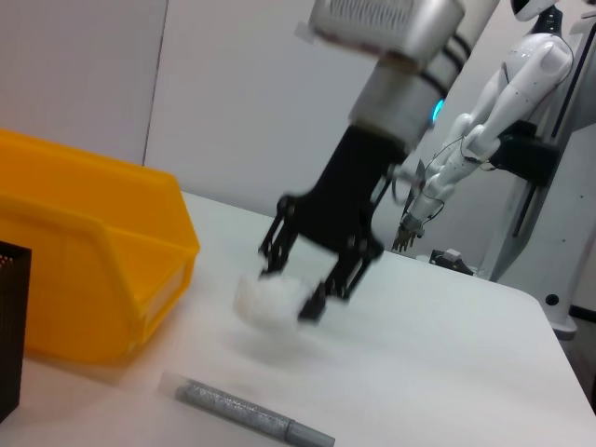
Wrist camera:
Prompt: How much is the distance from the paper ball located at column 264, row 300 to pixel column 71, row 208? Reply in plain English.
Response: About 20.0 centimeters apart.

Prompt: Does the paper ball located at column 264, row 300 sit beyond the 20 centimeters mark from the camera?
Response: yes

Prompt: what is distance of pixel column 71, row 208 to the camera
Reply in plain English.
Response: Estimated at 50.7 centimeters.

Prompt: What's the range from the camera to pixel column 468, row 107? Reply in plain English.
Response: Depth: 247.6 centimeters.

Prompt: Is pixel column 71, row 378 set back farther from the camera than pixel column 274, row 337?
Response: no

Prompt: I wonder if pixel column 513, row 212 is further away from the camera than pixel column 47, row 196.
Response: yes

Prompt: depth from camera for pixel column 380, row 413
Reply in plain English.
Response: The depth is 44.7 centimeters.

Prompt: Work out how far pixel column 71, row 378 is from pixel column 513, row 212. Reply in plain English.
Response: roughly 186.8 centimeters

